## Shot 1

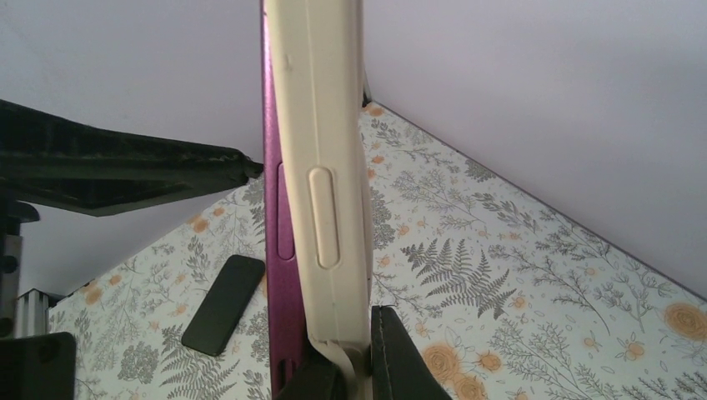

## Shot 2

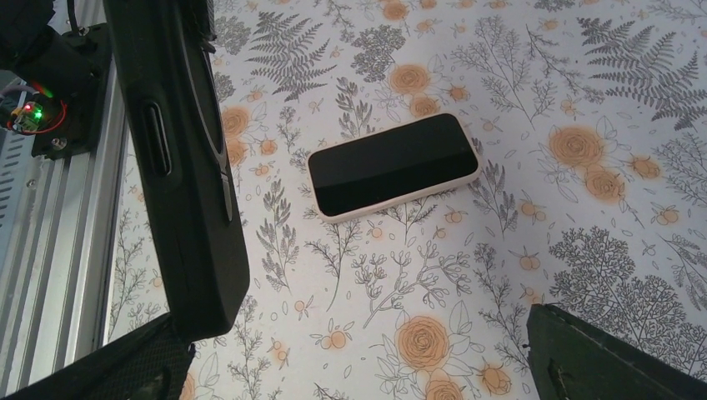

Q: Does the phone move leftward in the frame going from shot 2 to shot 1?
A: yes
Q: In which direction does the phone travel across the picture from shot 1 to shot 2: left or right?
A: right
